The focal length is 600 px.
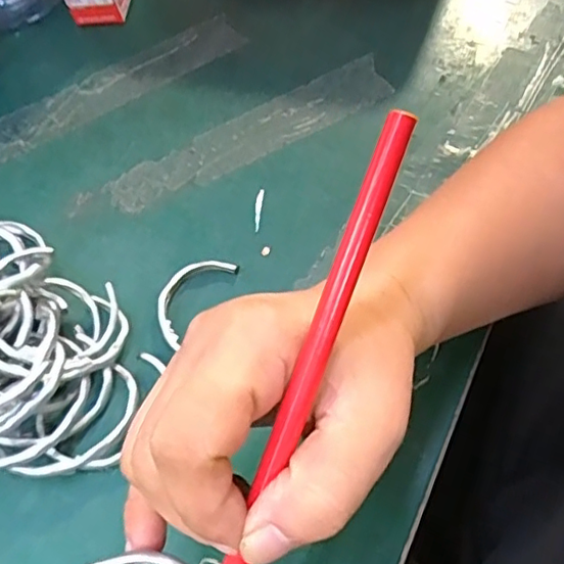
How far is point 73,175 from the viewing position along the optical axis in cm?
39.0

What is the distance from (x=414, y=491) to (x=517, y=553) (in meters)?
0.056

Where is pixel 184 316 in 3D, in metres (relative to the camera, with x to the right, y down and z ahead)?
(-0.052, 0.018, 0.330)

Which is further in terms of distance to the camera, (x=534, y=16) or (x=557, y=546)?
(x=534, y=16)

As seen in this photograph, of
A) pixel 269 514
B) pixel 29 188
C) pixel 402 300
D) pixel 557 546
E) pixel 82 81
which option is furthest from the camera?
pixel 82 81

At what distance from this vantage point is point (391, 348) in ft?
0.662

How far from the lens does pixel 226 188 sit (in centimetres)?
37.1

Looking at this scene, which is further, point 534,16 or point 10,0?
point 10,0

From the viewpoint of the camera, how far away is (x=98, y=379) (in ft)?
1.024

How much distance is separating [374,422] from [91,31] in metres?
0.409

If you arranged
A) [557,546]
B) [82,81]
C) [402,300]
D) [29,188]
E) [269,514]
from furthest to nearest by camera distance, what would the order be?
1. [82,81]
2. [29,188]
3. [557,546]
4. [402,300]
5. [269,514]

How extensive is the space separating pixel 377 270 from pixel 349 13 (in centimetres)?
29.0

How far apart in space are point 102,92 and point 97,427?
0.242m

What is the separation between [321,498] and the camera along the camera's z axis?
173 millimetres

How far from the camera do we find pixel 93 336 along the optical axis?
32.6 cm

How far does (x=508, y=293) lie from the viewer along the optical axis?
26.4 centimetres

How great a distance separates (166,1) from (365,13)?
0.545ft

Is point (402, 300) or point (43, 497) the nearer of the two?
point (402, 300)

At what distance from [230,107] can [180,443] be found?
29.3 cm

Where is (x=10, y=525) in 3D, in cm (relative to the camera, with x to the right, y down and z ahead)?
(-12.2, 10.9, 28.8)

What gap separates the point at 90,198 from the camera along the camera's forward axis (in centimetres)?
38.0

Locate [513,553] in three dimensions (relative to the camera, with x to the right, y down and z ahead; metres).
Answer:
(0.107, 0.124, 0.284)

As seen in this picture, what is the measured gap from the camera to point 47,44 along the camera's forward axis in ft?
1.508
